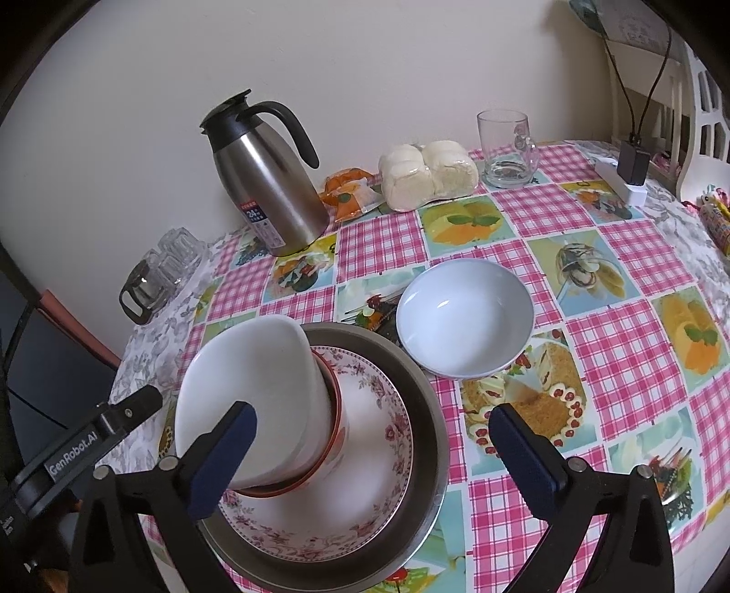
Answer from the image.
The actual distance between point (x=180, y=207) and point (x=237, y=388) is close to 637 millimetres.
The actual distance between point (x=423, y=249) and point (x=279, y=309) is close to 211 millimetres.
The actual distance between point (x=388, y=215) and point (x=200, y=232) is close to 521 millimetres.
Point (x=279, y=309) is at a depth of 376 millimetres.
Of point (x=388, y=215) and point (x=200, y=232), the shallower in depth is point (x=388, y=215).
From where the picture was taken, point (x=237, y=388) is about 177 millimetres away.
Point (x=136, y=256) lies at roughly 641 millimetres from the camera.
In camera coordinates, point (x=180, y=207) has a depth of 552 millimetres.
